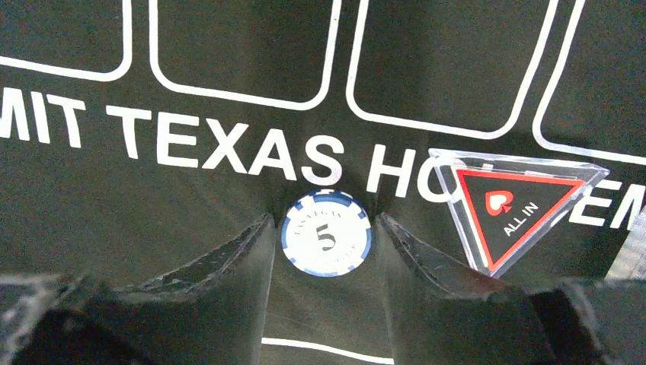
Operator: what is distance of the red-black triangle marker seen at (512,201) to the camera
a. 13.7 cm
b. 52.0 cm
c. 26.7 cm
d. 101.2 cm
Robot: a. 13.7 cm
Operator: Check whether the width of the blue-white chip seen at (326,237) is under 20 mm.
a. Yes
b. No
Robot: b. No
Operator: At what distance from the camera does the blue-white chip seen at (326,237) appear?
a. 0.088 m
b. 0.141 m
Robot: b. 0.141 m
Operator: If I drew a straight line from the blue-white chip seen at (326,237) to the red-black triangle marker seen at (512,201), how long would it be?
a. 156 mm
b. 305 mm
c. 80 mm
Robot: c. 80 mm
